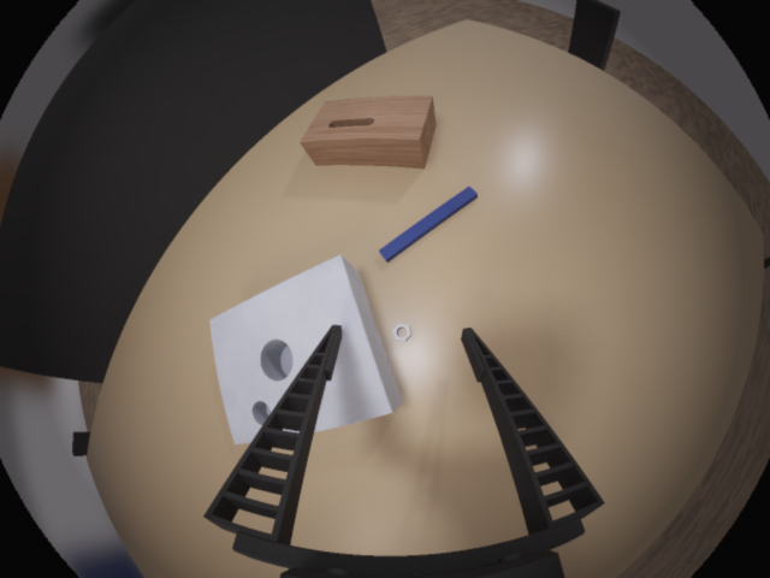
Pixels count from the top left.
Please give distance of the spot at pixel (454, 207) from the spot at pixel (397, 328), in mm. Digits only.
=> 88
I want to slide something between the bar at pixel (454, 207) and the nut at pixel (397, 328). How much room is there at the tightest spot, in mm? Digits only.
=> 42
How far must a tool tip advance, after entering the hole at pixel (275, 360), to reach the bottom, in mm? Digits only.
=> 22
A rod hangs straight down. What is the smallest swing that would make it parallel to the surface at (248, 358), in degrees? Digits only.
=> 90
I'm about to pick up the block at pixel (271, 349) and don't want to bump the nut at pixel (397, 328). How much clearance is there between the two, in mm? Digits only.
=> 9
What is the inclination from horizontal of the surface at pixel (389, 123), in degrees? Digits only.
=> 0
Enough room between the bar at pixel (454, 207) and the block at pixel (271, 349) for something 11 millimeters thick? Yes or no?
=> yes
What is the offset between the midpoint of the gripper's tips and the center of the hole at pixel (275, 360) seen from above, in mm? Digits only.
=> 74
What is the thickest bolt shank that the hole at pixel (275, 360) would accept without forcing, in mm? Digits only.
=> 24
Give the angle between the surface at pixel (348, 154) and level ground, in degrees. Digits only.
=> 90
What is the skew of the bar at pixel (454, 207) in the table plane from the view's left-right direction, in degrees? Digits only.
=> 34
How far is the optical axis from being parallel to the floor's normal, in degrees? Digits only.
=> 20
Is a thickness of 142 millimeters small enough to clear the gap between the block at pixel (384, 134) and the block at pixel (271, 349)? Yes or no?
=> no
